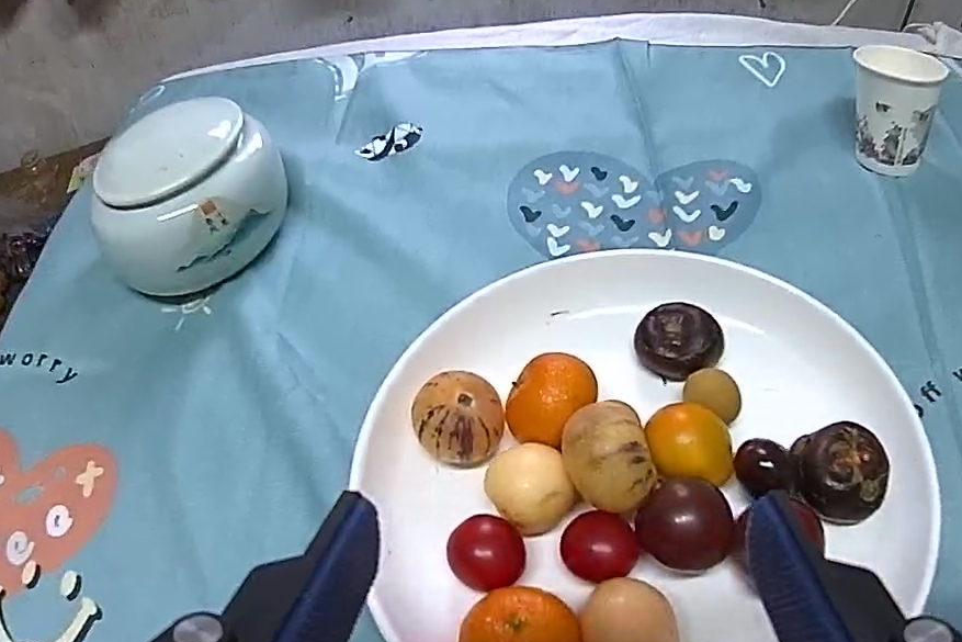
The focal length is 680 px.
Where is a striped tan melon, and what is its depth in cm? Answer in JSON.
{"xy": [608, 455], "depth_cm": 24.6}
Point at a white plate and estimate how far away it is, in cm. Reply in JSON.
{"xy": [803, 311], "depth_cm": 32.7}
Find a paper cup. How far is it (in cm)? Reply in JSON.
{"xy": [898, 110], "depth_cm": 41.1}
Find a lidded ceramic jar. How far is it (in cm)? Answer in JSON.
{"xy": [189, 212], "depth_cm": 34.1}
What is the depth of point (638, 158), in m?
0.458
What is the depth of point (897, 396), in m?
0.288
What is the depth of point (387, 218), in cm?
41.7
